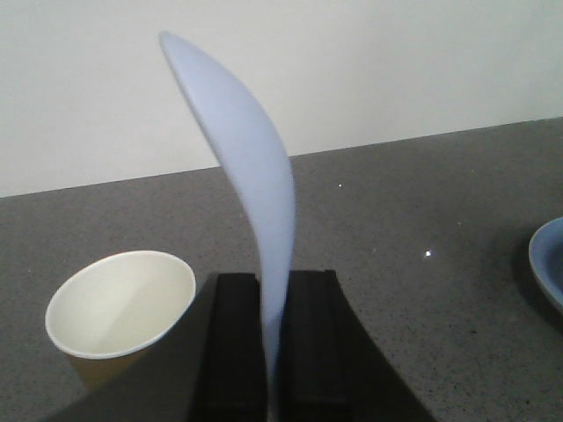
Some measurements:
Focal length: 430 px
From where this photo was taken, how far away is the white spoon at (251, 168)? Report lengths in mm.
Answer: That's 91 mm.
Quick one: the spot at pixel (263, 230) or the paper cup at (119, 303), which is farther out from the camera?
Answer: The more distant is the paper cup at (119, 303).
Camera distance of the spot at pixel (332, 200)? Report lengths in mm.
Answer: Roughly 597 mm.
Estimate depth: the spot at pixel (435, 309). Report lengths in mm.
Answer: 420 mm or so.
From the camera, how far is the spot at pixel (504, 184)? Report lengths in mm.
Answer: It's 612 mm away.
